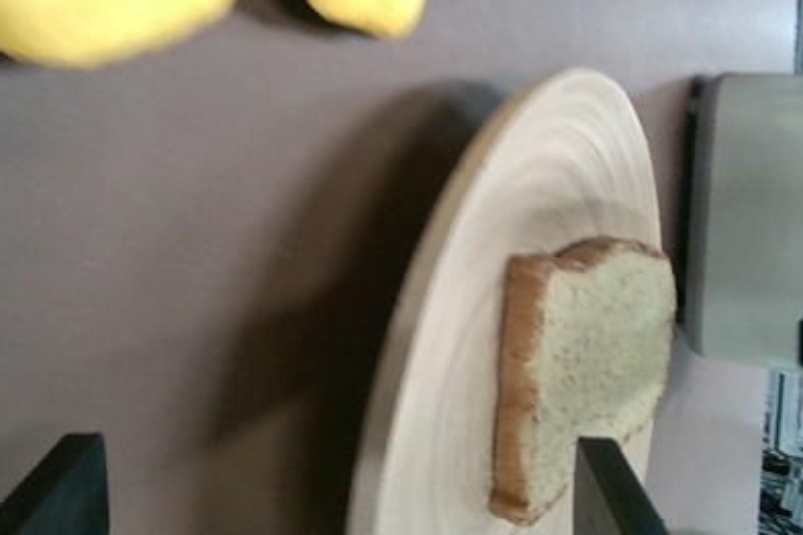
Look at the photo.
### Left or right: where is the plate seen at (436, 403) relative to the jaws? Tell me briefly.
Right, no doubt.

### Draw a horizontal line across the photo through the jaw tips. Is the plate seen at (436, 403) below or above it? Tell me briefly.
In the photo, the plate seen at (436, 403) is above the jaw tips.

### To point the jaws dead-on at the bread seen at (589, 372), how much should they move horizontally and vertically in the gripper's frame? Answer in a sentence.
It's 8.6 cm right and 2.2 cm down in the gripper's frame.

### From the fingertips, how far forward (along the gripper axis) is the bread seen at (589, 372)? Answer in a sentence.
The bread seen at (589, 372) is 13.6 cm ahead.

